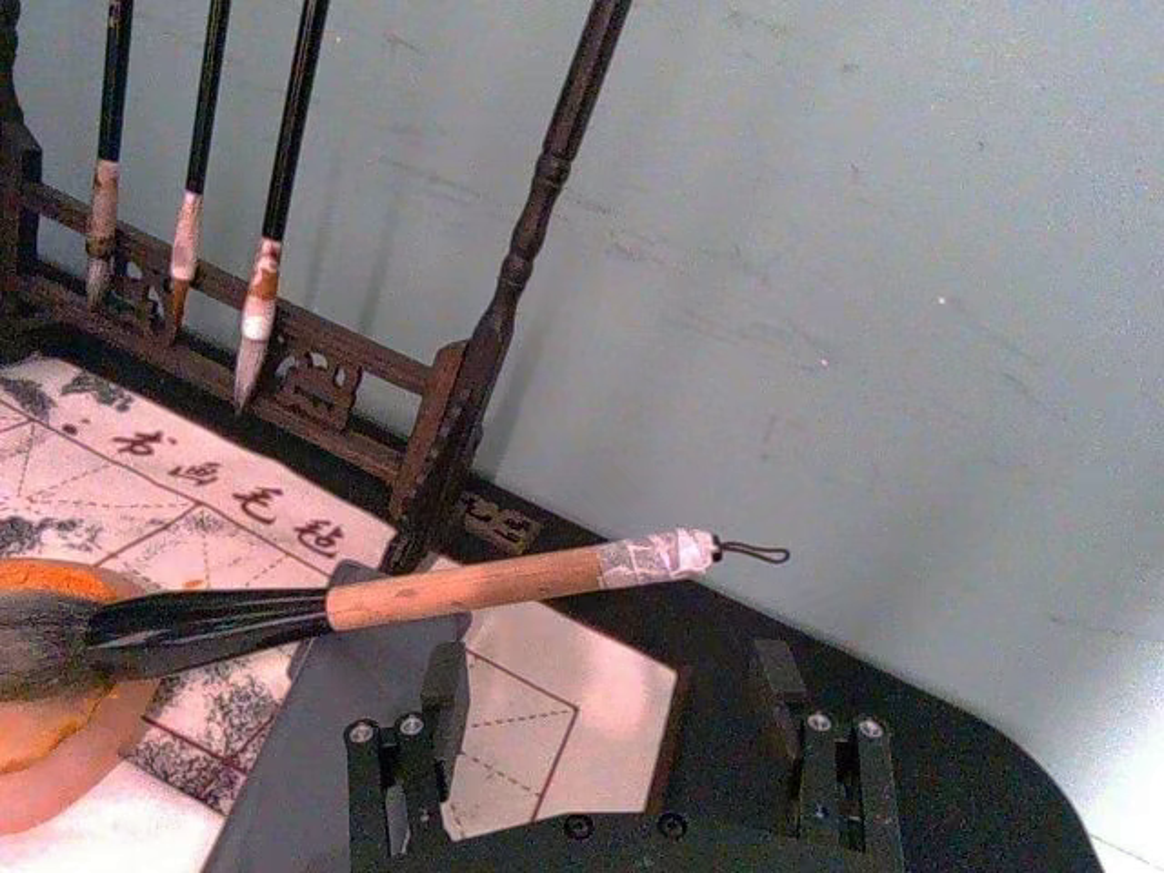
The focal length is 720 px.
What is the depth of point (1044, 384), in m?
0.360
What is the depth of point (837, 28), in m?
0.330
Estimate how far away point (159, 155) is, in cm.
45.6
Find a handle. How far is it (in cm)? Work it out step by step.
Pixel: (681, 553)
Endpoints: (326, 608), (718, 548)
Size in the image = sqrt((718 - 326)^2 + (608 - 548)^2) = 397 px
Real size: about 11.6 cm
Depth = focal length * real size / size in the image = 720 * 11.6 / 397 = 21.0 cm
